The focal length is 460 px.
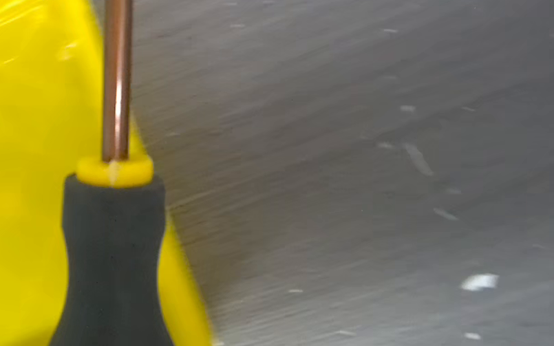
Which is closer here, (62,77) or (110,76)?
(110,76)

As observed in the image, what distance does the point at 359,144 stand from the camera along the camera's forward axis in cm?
25.3

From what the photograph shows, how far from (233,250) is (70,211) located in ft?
0.56

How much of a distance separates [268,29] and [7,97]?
157mm

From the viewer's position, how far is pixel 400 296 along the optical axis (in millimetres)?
242

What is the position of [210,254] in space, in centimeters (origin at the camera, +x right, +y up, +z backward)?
(-3.5, -3.9, -23.9)

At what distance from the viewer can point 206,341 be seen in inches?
6.34

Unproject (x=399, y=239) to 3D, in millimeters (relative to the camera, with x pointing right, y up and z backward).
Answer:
(52, -29, -247)

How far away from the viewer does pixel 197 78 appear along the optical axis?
25.4 cm

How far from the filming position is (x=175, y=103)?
0.25 meters

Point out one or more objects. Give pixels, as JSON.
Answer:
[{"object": "slim yellow-collared screwdriver", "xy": [112, 289]}]

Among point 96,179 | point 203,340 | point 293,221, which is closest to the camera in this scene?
point 96,179

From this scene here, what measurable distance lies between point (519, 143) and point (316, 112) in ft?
0.29

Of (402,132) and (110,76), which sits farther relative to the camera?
(402,132)

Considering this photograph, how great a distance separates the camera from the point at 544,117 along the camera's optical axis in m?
0.26

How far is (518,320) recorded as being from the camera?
0.801ft

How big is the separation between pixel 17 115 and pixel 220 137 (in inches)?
4.73

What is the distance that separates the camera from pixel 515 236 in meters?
0.25
